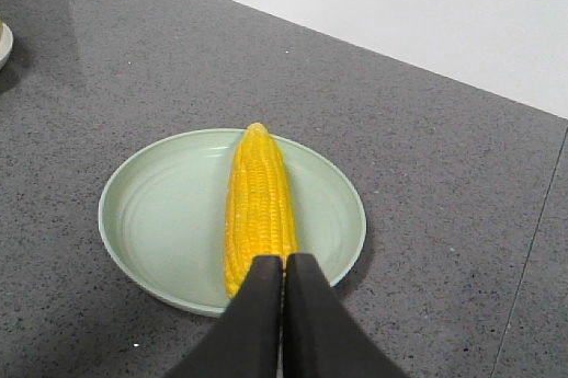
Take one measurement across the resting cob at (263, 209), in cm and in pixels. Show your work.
True size: about 4.6 cm
Endpoints: (226, 209), (292, 209)
Size in pixels = 292 - 226 = 66 px
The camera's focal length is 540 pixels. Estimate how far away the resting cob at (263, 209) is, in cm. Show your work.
Distance = focal length * true size / size in pixels = 540 * 4.6 / 66 = 37.6 cm
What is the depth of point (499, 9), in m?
0.608
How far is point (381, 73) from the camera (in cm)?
64.0
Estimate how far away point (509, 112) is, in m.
0.592
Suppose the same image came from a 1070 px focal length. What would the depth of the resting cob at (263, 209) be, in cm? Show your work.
Distance = focal length * true size / size in pixels = 1070 * 4.6 / 66 = 74.6 cm
